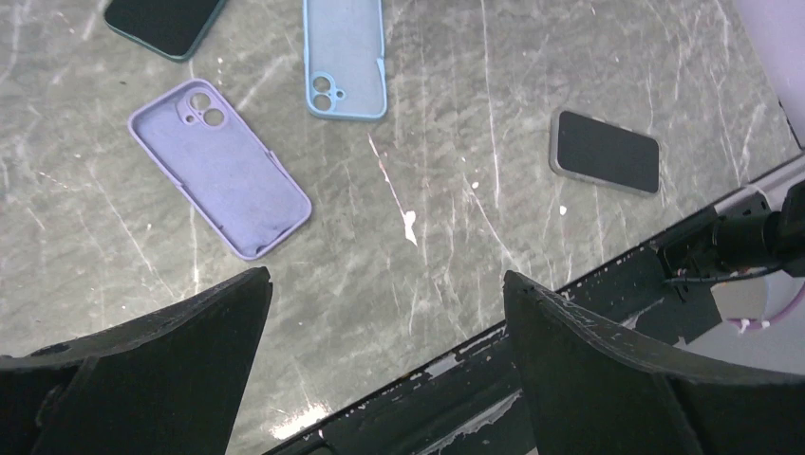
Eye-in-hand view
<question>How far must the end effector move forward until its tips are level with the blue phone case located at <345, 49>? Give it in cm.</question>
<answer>Around 30.4 cm forward.</answer>
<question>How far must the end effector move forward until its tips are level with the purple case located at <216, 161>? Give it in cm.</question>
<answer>Around 17.9 cm forward.</answer>
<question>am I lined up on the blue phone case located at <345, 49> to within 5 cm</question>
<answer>Nope.</answer>
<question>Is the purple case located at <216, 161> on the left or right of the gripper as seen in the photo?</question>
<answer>Left!</answer>
